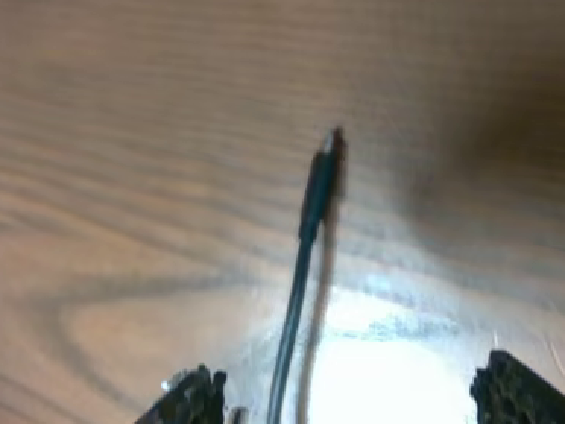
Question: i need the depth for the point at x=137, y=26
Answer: 0.194 meters

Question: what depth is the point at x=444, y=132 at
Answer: 0.151 meters

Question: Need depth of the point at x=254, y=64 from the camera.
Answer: 0.176 meters

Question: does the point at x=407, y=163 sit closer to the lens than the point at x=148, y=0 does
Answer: Yes

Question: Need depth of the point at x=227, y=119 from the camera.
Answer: 0.181 meters

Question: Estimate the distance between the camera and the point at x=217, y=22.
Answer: 0.180 meters

